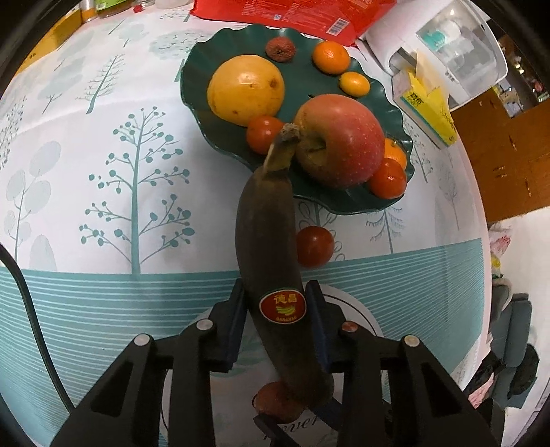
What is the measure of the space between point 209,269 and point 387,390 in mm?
214

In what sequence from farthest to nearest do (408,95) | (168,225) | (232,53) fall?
1. (408,95)
2. (232,53)
3. (168,225)

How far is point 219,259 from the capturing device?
126 millimetres

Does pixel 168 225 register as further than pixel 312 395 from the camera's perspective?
Yes

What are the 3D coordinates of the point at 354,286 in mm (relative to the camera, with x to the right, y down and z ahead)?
(64, 43, 156)

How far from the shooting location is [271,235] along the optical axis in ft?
0.33

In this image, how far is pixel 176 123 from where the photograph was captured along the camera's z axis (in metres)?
0.13

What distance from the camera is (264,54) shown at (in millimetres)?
165

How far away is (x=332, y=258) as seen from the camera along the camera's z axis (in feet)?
0.50

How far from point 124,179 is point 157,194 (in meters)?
0.03

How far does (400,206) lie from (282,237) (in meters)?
0.16

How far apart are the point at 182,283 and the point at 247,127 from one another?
11.3 centimetres

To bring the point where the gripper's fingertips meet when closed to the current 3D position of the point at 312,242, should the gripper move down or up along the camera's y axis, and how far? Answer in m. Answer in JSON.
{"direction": "up", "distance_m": 0.029}

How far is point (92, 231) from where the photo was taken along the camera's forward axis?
3.91 inches

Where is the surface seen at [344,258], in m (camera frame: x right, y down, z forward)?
(0.054, 0.020, 0.157)

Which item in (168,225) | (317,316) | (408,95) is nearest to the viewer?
(317,316)

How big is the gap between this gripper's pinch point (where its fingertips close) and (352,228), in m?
0.08

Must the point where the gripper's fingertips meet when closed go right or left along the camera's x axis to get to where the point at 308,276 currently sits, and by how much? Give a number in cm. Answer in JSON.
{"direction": "right", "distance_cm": 2.4}

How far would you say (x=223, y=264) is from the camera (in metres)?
0.13

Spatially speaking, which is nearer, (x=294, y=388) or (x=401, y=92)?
(x=294, y=388)

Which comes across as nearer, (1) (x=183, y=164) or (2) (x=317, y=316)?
(2) (x=317, y=316)

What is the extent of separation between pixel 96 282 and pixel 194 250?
7.2cm

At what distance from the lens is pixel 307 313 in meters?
0.10

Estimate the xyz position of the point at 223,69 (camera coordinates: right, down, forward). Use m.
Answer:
(-0.032, -0.103, 0.102)

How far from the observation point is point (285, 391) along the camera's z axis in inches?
3.96

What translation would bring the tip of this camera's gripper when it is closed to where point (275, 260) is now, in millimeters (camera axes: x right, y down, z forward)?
(1, -22, -30)

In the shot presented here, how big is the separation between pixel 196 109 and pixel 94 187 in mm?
88
